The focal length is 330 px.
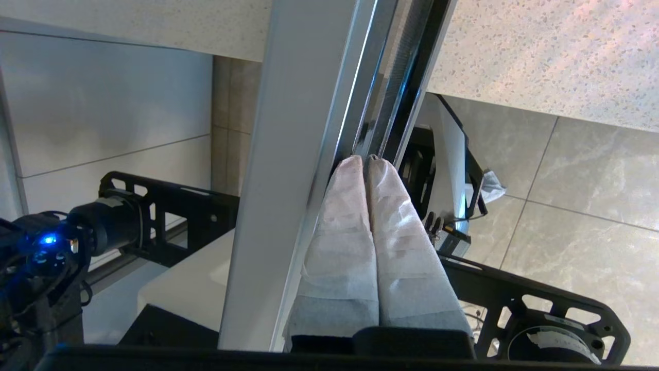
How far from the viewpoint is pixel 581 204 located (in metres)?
1.002

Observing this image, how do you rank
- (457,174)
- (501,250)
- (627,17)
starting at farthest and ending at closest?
(501,250) → (457,174) → (627,17)

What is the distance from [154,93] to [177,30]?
0.764 meters

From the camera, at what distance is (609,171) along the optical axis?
0.947m

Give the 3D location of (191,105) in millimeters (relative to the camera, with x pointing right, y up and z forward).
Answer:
(-498, 295, 1194)

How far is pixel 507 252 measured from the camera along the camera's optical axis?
3.718 ft

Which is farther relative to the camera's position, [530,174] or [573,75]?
[530,174]

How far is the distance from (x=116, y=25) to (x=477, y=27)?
42.2cm

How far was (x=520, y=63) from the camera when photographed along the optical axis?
0.299 m

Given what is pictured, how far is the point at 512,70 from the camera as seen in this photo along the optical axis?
304 mm

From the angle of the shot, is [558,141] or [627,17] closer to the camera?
[627,17]

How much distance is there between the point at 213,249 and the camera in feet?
1.203

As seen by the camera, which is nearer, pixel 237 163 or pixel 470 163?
pixel 470 163

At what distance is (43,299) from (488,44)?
579mm

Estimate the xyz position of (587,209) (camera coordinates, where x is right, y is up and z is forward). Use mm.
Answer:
(785, -67, 1001)

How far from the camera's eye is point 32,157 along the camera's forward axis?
0.778 meters

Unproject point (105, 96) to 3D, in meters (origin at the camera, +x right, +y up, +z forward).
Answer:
(-0.615, 0.250, 0.901)

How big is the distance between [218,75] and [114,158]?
48.9cm

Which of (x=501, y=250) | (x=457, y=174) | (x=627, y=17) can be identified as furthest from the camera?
(x=501, y=250)

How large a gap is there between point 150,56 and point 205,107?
0.282 m

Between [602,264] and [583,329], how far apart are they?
2.938 feet

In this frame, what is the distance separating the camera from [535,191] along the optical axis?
1.036 m

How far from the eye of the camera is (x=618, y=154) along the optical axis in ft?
3.039
